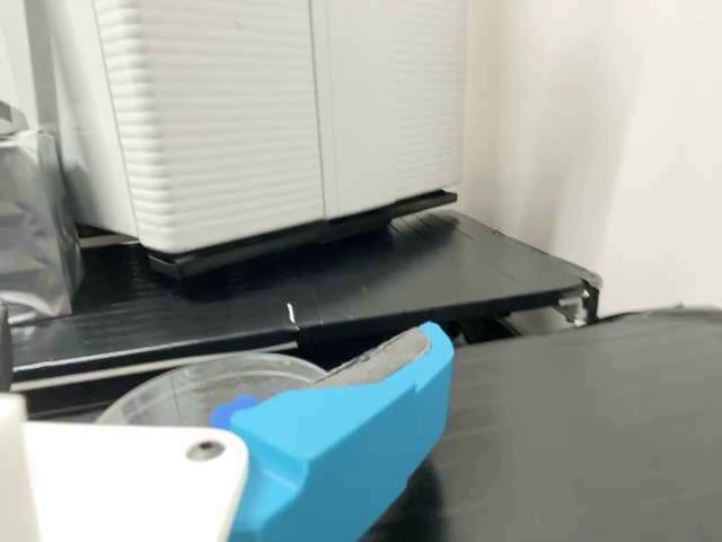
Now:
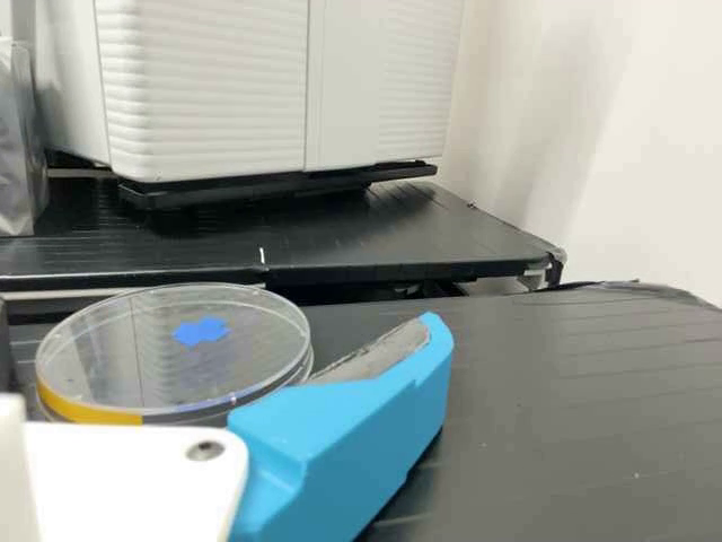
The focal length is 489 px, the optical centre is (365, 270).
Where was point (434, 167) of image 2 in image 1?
[454, 195]
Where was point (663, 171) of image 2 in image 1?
[694, 182]
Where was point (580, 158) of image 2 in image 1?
[604, 175]
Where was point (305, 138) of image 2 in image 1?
[322, 187]
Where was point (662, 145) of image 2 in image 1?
[690, 156]
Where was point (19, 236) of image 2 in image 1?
[58, 316]
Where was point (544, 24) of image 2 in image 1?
[551, 44]
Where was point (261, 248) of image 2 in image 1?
[289, 305]
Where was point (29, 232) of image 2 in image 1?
[67, 311]
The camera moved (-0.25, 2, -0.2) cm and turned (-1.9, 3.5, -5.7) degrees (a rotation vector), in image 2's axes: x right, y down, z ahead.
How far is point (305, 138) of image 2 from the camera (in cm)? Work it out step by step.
Same point in image 1: (322, 187)
Lens distortion: small
Corrected for the turn = (322, 187) rotated by (1.9, -3.5, 5.7) degrees = (301, 164)
Shift in y = 164 − 138 = 26 px
Pixels from centre = 164 − 270 = -106 px
Depth = (focal length × move down − pixels from centre × move ahead) / shift = (489 × 2 − (-106) × (-0.2)) / 26 = (978 − 21.2) / 26 = 956.8 / 26 = 36.8 cm
